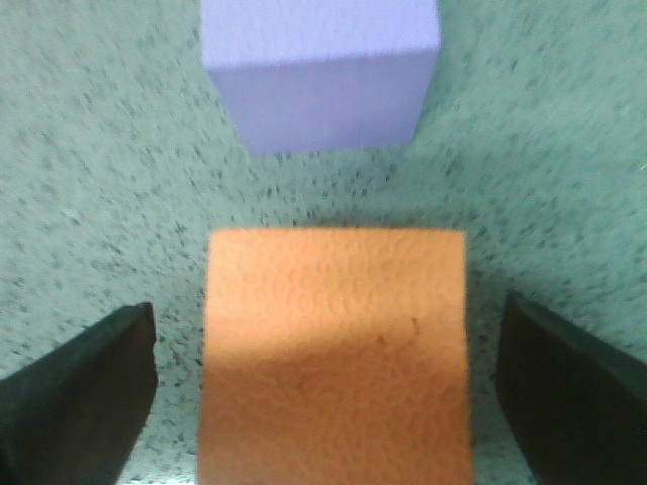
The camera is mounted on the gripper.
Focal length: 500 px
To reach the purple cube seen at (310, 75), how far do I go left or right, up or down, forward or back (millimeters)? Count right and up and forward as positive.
-3, +62, +36

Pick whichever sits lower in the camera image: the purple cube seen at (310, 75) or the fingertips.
the fingertips

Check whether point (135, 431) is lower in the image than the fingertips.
yes

